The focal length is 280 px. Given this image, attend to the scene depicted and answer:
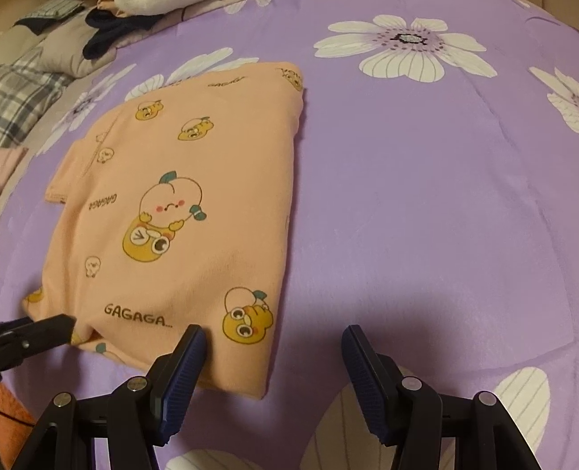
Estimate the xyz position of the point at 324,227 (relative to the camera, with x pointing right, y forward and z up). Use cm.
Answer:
(1.8, 14.2, 0.4)

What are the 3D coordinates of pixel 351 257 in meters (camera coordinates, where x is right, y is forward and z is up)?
(0.030, 0.132, -0.011)

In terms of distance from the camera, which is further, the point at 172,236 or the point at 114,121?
the point at 114,121

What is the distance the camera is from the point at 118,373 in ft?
0.393

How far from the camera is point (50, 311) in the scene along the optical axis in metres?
0.125

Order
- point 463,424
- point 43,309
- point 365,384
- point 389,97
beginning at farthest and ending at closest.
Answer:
1. point 389,97
2. point 43,309
3. point 365,384
4. point 463,424

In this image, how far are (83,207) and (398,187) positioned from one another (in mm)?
200

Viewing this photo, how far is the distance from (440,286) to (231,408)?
113 mm

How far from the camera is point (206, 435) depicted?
3.91 inches

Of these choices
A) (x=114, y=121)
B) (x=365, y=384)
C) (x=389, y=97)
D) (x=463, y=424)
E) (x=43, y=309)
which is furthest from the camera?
(x=389, y=97)

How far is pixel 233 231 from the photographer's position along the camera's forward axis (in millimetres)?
126

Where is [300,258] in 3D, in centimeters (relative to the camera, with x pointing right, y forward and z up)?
(0.5, 13.5, -1.1)

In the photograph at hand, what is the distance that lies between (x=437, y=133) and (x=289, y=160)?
11.3cm

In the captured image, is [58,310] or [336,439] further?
[58,310]

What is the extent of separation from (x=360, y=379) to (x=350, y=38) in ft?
1.215

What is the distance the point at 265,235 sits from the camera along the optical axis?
0.129 meters

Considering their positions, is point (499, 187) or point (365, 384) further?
point (499, 187)

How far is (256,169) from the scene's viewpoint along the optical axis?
14.0 cm

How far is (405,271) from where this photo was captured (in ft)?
0.406

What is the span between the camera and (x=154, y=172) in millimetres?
148

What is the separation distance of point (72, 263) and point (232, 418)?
13.6cm

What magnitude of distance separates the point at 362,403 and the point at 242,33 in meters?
0.491

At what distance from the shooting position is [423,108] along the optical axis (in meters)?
0.187
